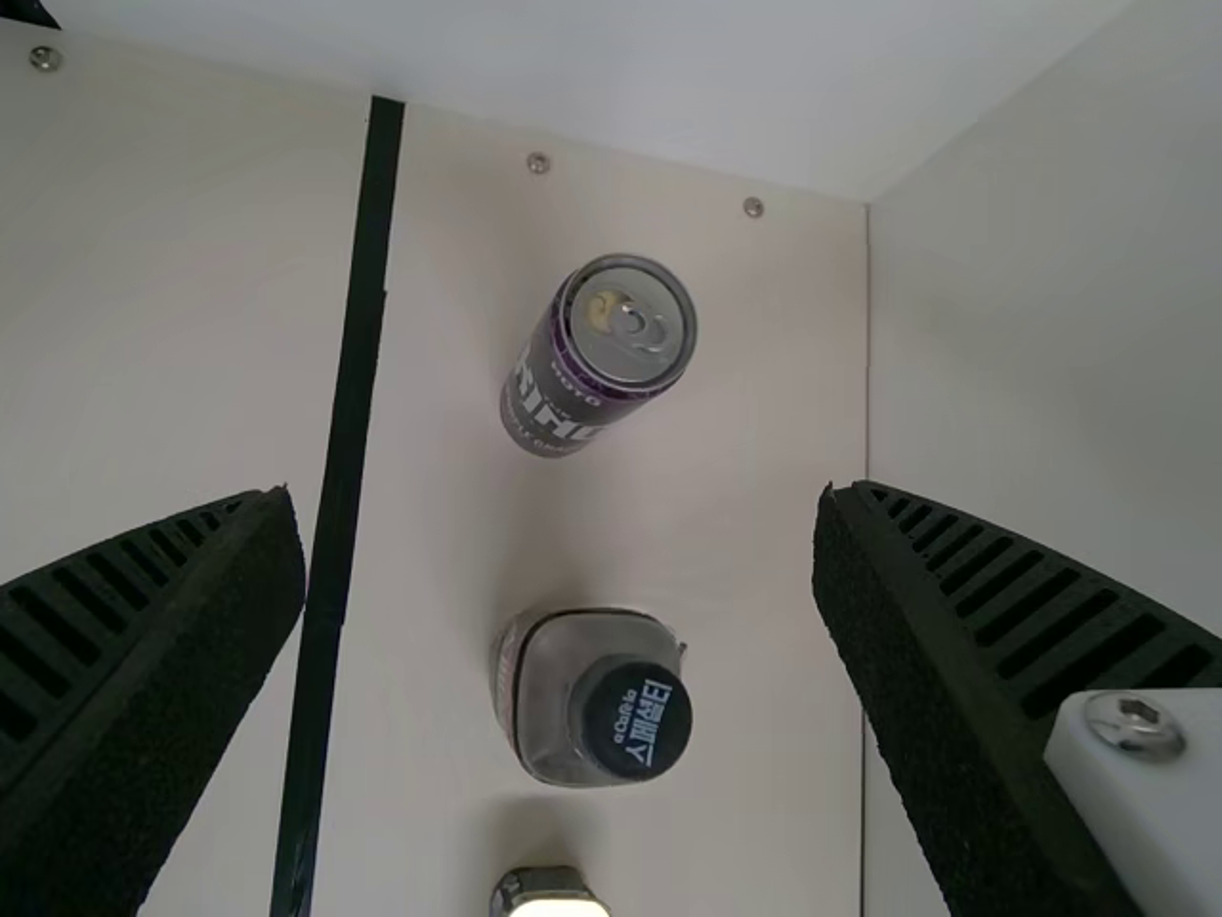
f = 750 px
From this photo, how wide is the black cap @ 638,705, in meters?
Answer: ~0.037 m
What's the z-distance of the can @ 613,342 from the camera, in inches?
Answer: ~11.0 in
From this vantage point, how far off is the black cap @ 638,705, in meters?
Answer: ~0.247 m
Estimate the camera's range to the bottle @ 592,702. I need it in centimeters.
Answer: ~24.4 cm
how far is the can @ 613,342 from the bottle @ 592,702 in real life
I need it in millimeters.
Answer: ~128 mm
